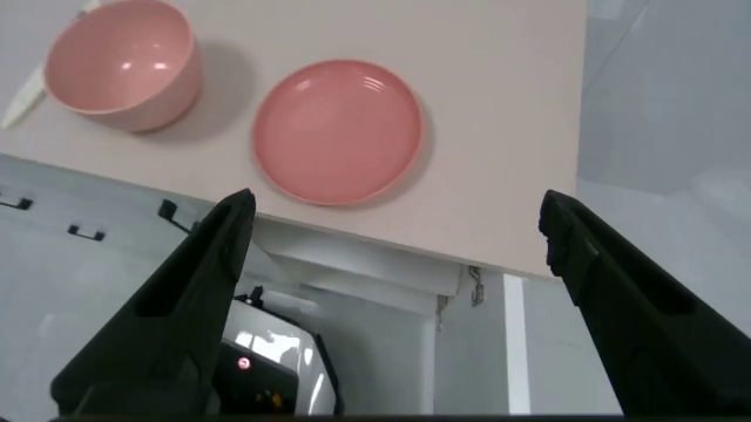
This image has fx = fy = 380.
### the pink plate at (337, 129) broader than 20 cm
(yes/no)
no

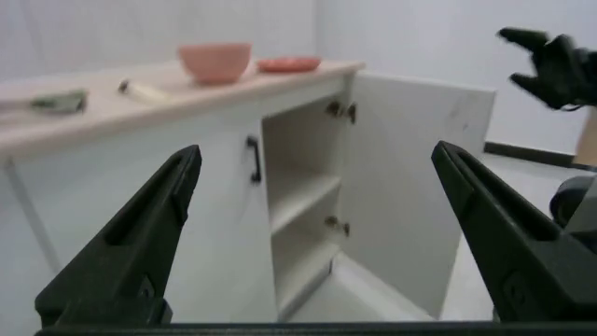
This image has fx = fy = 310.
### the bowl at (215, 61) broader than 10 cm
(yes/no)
no

